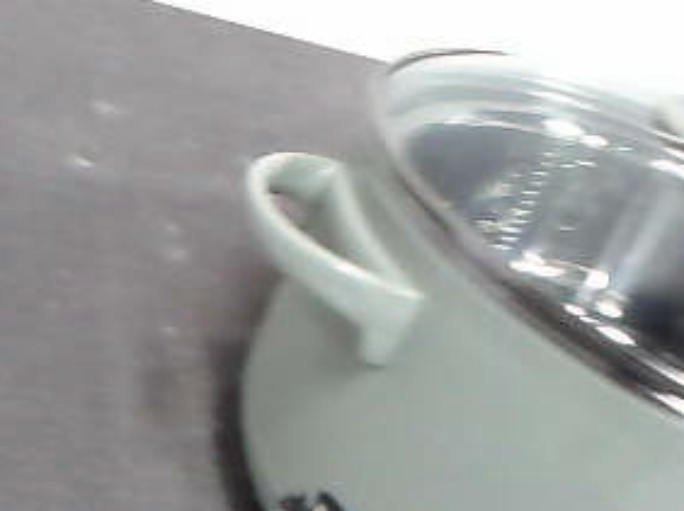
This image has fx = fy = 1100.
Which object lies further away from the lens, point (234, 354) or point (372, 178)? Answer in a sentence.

Out of point (234, 354) and point (372, 178), the one further from the camera is point (234, 354).

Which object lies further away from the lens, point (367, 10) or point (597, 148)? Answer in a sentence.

Out of point (367, 10) and point (597, 148), the one further from the camera is point (367, 10).

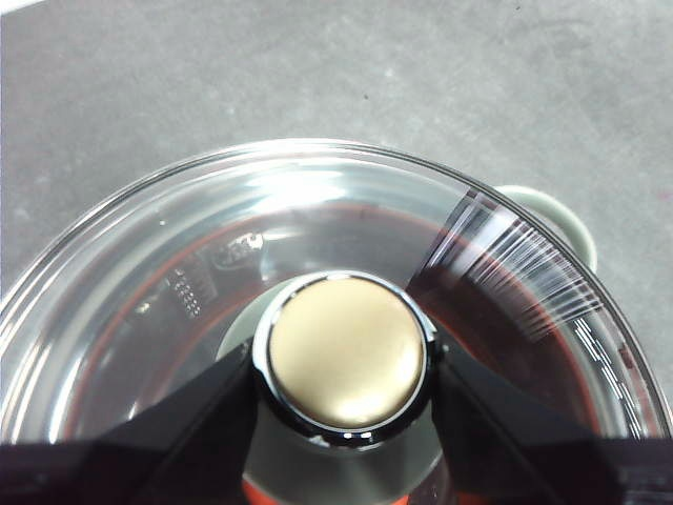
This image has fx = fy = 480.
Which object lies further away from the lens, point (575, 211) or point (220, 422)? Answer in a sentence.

Out of point (575, 211) and point (220, 422), the one further from the camera is point (575, 211).

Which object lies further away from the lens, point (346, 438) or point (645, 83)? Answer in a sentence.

Out of point (346, 438) and point (645, 83), the one further from the camera is point (645, 83).

